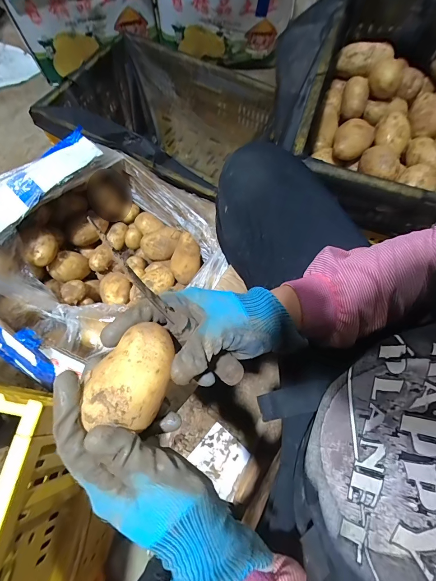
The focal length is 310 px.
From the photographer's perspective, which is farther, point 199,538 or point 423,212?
point 423,212

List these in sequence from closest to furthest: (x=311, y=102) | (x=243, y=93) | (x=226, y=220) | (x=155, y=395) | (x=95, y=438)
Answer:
(x=95, y=438)
(x=155, y=395)
(x=226, y=220)
(x=311, y=102)
(x=243, y=93)

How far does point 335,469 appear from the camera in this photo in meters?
0.286

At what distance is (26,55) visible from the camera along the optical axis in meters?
1.276

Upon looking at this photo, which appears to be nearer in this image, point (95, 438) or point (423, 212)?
point (95, 438)

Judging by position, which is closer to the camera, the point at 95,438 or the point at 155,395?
the point at 95,438

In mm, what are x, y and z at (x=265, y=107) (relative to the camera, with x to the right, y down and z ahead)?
(136, -531, 886)

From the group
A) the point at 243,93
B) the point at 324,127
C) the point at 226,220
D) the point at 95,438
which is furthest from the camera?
the point at 243,93

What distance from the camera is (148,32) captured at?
45.50 inches

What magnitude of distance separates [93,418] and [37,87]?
150.3 centimetres

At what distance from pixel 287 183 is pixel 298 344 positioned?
188mm

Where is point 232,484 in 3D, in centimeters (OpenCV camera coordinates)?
(2.9, 40.1, 63.0)

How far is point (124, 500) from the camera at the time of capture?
0.209 m

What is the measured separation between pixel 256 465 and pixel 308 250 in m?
0.504

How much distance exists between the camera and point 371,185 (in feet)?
1.371

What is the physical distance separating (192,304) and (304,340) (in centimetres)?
12.3

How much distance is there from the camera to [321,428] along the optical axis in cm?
31.4

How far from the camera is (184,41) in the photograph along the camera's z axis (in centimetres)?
115.9

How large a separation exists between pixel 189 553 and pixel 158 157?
0.723 meters

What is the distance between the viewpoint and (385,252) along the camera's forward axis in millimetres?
324

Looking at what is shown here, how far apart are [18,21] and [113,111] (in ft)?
1.384

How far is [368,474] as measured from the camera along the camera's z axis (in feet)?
0.852

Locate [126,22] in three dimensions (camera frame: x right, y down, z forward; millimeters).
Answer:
(-328, -955, 1087)
